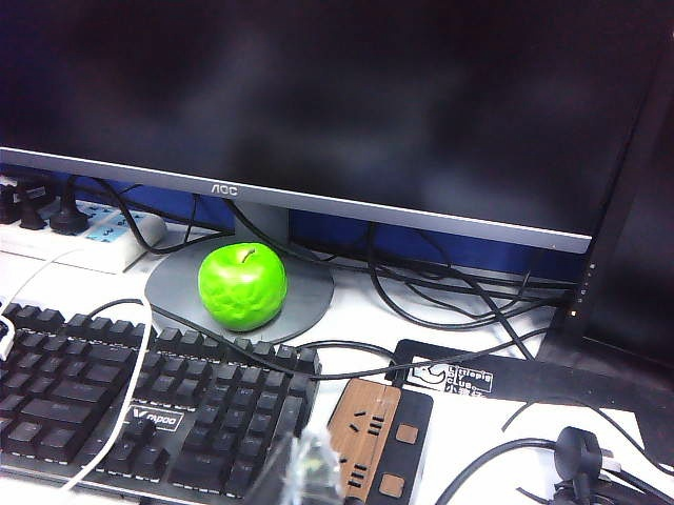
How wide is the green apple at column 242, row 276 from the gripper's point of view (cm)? 7.7 cm.
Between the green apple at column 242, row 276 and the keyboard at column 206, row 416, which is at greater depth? The green apple.
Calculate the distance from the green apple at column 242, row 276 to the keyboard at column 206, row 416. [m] 0.122 m.
